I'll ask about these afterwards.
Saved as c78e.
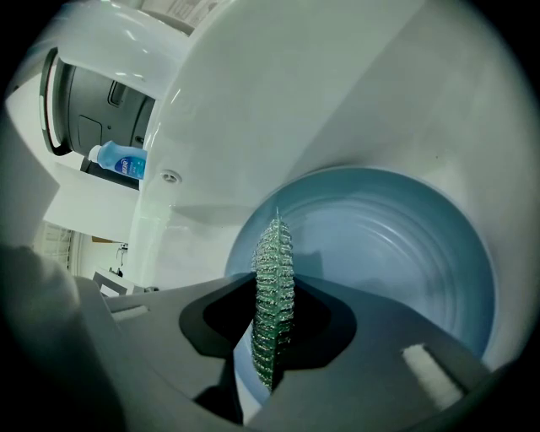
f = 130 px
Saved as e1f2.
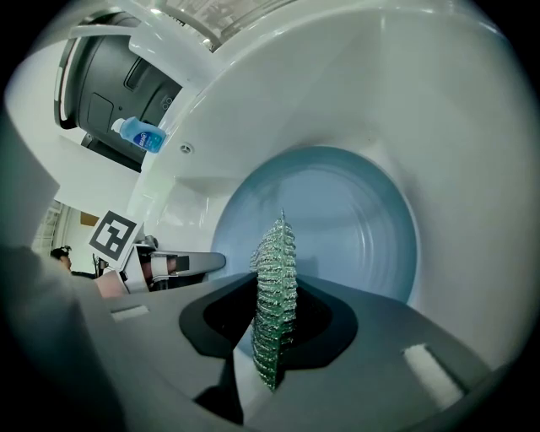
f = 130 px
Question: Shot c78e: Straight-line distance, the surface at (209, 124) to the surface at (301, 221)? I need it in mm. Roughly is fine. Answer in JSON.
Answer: {"value_mm": 117}

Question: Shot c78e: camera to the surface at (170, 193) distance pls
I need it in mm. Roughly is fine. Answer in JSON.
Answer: {"value_mm": 152}

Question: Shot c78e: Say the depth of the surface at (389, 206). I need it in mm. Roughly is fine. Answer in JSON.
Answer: {"value_mm": 75}

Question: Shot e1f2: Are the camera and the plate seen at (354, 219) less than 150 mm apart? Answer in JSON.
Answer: {"value": true}

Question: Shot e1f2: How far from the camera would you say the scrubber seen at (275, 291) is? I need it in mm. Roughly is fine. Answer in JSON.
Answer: {"value_mm": 76}

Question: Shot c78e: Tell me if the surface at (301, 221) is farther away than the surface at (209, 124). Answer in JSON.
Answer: {"value": true}

